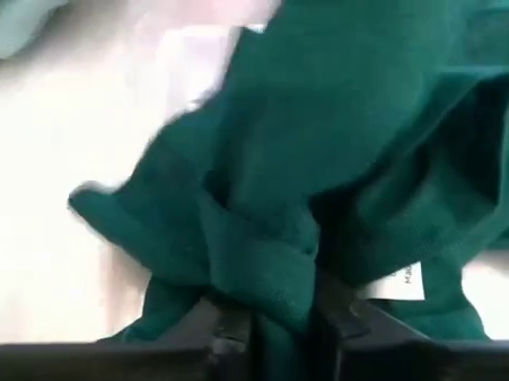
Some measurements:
Tell the distance of the fingers tips to the cloth at 348,152. No need to be exact.
The cloth at 348,152 is 0.04m away.
